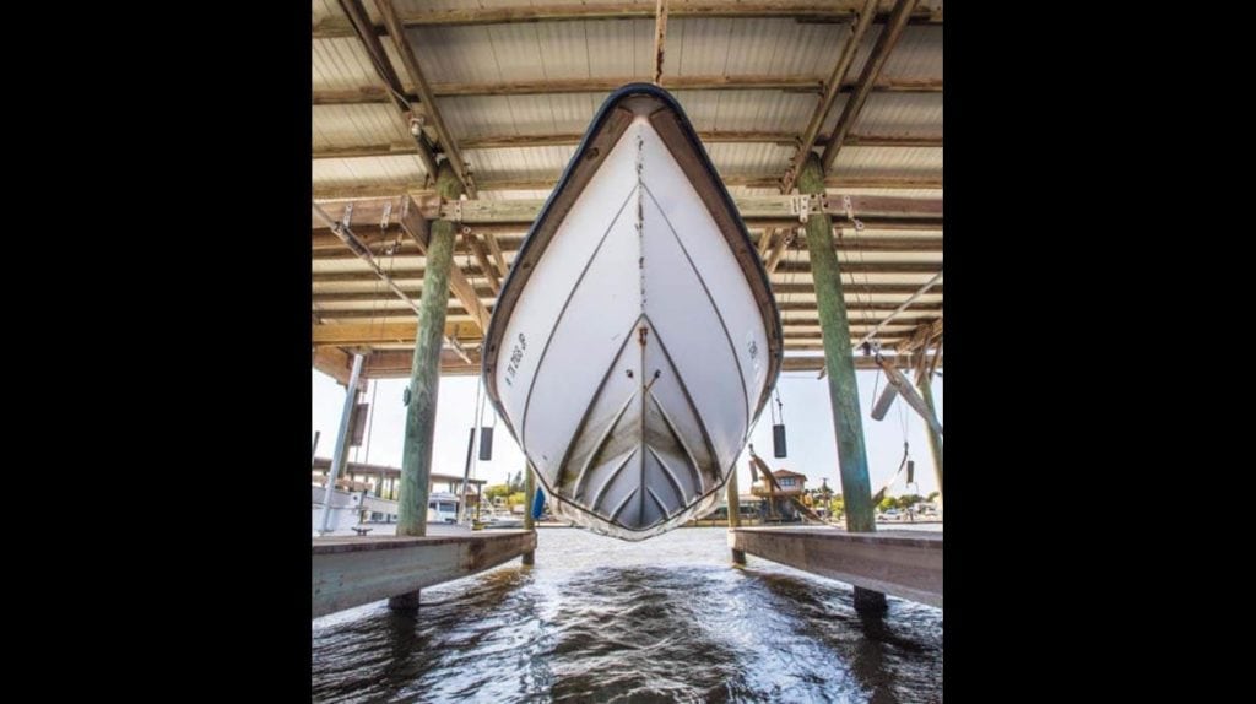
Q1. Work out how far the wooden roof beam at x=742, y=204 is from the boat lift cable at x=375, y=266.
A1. 2.87 metres

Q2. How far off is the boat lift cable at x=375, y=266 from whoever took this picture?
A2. 4.58 metres

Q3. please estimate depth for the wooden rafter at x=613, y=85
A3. 4.64 metres

